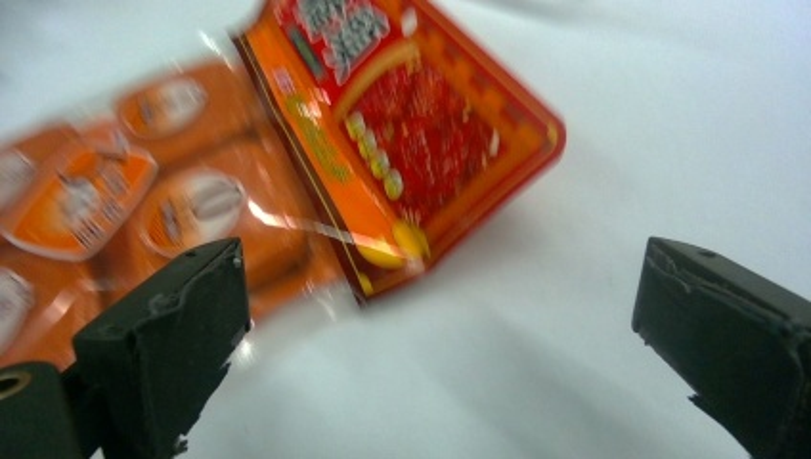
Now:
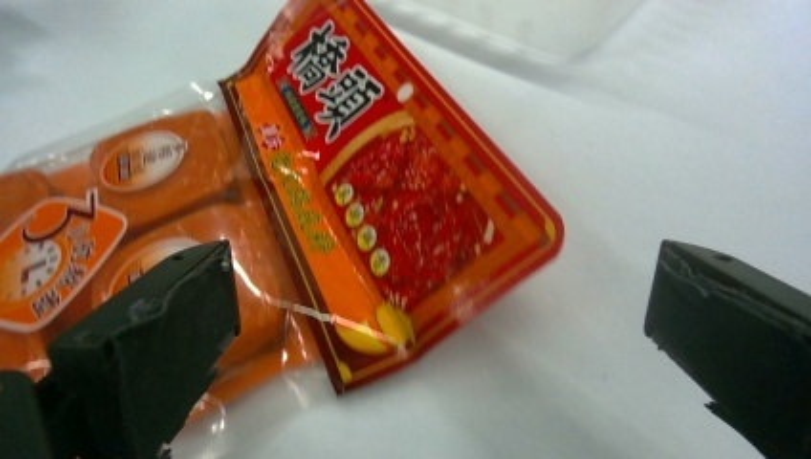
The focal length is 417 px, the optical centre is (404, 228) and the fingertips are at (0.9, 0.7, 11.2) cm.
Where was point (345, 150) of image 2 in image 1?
[356, 88]
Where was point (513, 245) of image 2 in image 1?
[517, 154]
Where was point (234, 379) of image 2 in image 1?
[264, 297]
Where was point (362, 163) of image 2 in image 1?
[372, 99]
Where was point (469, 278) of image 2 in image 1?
[477, 189]
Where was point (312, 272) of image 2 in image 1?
[332, 200]
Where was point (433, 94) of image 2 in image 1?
[436, 24]
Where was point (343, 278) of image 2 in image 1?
[360, 203]
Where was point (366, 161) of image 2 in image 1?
[376, 96]
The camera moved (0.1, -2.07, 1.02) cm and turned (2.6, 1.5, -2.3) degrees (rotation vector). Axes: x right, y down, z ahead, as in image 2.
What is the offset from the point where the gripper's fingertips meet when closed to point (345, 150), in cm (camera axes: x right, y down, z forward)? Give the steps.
Same point in image 1: (356, 88)
Lens distortion: small
Corrected for the turn = (356, 88) rotated by (-2.6, -1.5, 2.3) degrees = (351, 106)
Disparity in y = 106 - 150 = -44 px
Pixels from centre = 106 - 228 = -122 px
Depth = (focal length * move down - pixels from centre * move ahead) / disparity = (417 * (-2.07) - (-122) * 1.02) / (-44) = (-863.19 - (-124.44)) / (-44) = -738.75 / (-44) = 16.8 cm
Right of the camera = (x - centre x) * depth / focal length = (345 - 404) * 16.8 / 417 = -2.4 cm
Down from the camera = (y - centre y) * depth / focal length = (150 - 228) * 16.8 / 417 = -3.1 cm
From the fingertips = (right, down, depth) - fingertips = (-2.4, -3.1, 16.8) - (0.9, 0.7, 11.2) = (-3.3, -3.8, 5.6) cm
Between the fingers? no
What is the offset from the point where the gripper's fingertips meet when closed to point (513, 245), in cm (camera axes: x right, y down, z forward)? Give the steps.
Same point in image 1: (517, 154)
Lens distortion: small
Corrected for the turn = (517, 154) rotated by (-2.6, -1.5, 2.3) degrees = (507, 178)
Disparity in y = 178 - 245 = -67 px
Pixels from centre = 178 - 228 = -50 px
Depth = (focal length * move down - pixels from centre * move ahead) / disparity = (417 * (-2.07) - (-50) * 1.02) / (-67) = (-863.19 - (-51)) / (-67) = -812.19 / (-67) = 12.1 cm
Right of the camera = (x - centre x) * depth / focal length = (513 - 404) * 12.1 / 417 = 3.2 cm
Down from the camera = (y - centre y) * depth / focal length = (245 - 228) * 12.1 / 417 = 0.5 cm
From the fingertips = (right, down, depth) - fingertips = (3.2, 0.5, 12.1) - (0.9, 0.7, 11.2) = (2.3, -0.2, 0.9) cm
Between the fingers? maybe
